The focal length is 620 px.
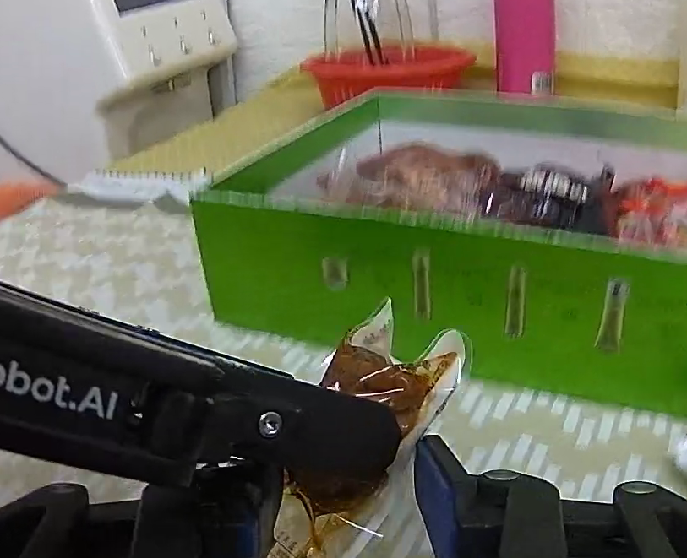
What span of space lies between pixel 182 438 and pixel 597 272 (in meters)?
0.171

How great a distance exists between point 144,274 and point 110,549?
0.997 ft

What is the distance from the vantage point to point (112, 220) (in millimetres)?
460

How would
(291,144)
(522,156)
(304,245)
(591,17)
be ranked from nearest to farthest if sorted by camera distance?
(304,245), (291,144), (522,156), (591,17)

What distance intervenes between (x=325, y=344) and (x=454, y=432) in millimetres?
78

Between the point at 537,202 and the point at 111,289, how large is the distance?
0.244 metres

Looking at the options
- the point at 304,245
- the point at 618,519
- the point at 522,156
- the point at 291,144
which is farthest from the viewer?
the point at 522,156

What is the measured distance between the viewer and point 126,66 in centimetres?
66.3

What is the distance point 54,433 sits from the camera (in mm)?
62

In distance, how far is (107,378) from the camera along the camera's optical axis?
65 mm

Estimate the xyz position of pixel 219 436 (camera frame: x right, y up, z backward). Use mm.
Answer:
(-16, -20, -78)

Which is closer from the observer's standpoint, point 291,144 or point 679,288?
point 679,288

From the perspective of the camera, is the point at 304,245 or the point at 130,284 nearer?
the point at 304,245

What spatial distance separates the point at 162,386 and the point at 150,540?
0.071 ft

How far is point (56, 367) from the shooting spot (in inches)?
2.39

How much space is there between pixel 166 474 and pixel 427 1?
29.16 inches

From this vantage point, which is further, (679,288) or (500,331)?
(500,331)

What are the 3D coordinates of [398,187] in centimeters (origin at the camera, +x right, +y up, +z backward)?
(2.7, 4.6, -31.2)

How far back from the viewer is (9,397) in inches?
2.25

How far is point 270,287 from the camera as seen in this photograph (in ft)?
0.922

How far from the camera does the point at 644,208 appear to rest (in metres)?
0.257

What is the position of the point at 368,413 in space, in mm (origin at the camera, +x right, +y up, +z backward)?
(4, -23, -108)

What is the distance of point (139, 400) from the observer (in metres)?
0.069
